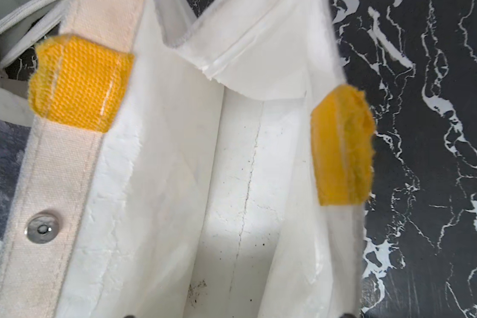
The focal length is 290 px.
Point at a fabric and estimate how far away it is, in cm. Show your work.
Pixel: (79, 79)
Edge pixels: (63, 123), (89, 41)
Span in pixels = √((89 − 63)² + (123 − 41)²) = 86 px
Actual span ≈ 3.7 cm
Depth = focal length × actual span / span in pixels = 290 × 3.7 / 86 = 12.5 cm
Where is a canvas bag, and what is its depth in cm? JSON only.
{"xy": [139, 72], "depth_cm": 15.0}
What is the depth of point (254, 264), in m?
0.311
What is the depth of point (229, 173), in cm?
32.4
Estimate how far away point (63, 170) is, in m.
0.139
